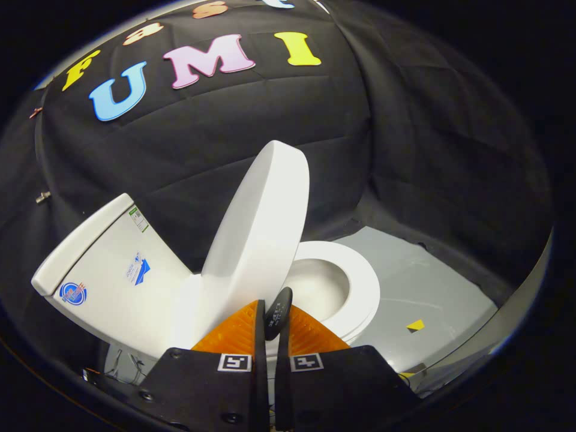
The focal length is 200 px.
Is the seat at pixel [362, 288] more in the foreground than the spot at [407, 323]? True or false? true
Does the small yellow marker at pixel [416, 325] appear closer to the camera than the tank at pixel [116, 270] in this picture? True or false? false
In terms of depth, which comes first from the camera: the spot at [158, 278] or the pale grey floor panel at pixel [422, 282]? the spot at [158, 278]
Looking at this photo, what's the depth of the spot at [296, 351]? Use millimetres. ~73 mm
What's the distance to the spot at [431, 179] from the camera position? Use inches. ~24.6 in
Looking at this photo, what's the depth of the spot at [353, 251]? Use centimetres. ~37.9 cm
